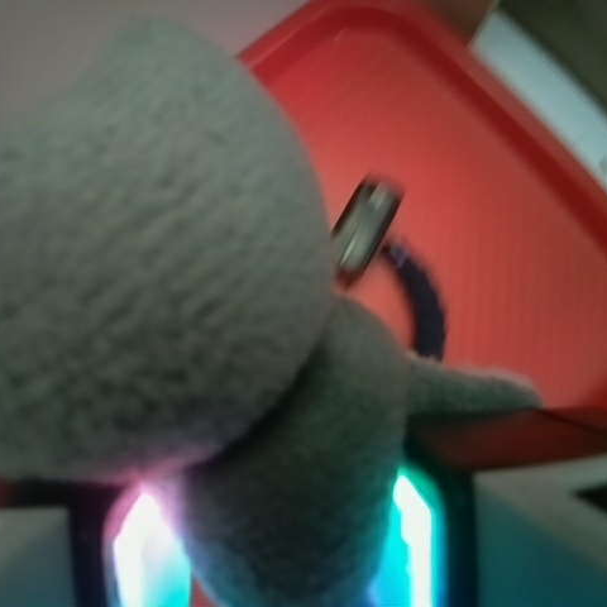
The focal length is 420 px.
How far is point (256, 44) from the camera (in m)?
0.236
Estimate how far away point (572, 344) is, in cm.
23.1
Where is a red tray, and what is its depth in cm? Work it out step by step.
Pixel: (543, 242)
Opposite edges: (411, 254), (553, 136)
Apparent size = √((553 - 411)² + (254 - 136)²) = 185 px
True size ≈ 10.4 cm
Depth = focal length × true size / apparent size = 420 × 10.4 / 185 = 23.6 cm
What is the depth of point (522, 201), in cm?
23.5
